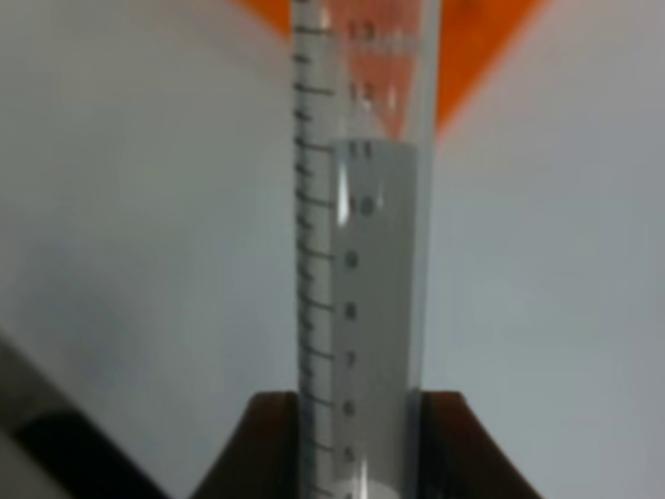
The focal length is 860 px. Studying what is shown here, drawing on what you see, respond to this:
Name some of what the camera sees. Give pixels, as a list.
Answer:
- tube (360,218)

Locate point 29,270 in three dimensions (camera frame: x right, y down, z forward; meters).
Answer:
(-0.147, 0.010, 0.422)

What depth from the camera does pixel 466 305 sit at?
38.4cm

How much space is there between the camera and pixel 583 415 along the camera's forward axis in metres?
0.373

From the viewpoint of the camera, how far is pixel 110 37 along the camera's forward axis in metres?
0.422

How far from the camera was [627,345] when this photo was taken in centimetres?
37.1

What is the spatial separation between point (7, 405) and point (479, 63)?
27.3 cm

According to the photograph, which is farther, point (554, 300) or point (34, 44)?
point (34, 44)

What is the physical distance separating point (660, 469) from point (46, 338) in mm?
282

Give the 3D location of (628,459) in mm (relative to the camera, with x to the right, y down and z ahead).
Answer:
(124, 88, 368)

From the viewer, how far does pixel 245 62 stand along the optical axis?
1.340ft

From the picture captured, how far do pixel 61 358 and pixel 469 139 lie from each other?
21.8cm

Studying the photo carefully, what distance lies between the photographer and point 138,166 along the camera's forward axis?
0.416 m

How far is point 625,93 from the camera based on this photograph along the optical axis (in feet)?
1.239

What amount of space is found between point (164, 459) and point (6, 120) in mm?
182

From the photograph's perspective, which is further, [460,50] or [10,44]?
[10,44]

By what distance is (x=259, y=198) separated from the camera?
0.404 metres
